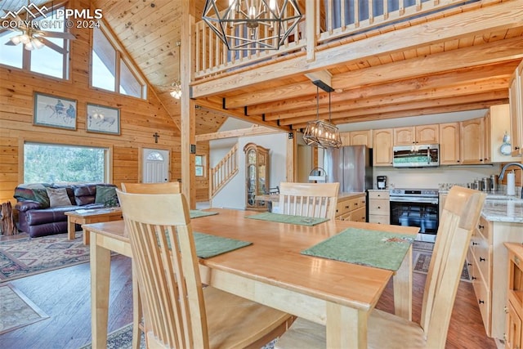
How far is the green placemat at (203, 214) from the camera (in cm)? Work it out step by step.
Opposite edges: (189, 214), (218, 213)
Actual size ≈ 21.5 cm
Apparent size = √((218 − 189)² + (214 − 213)²) = 29 px
Focal length ≈ 270 px
Depth = focal length × actual size ÷ apparent size = 270 × 21.5 ÷ 29 = 200.2 cm
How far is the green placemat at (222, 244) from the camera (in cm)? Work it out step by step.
Opposite edges: (193, 233), (252, 244)
Actual size ≈ 25.9 cm
Apparent size = √((252 − 193)² + (244 − 233)²) = 60 px
Depth = focal length × actual size ÷ apparent size = 270 × 25.9 ÷ 60 = 116.5 cm
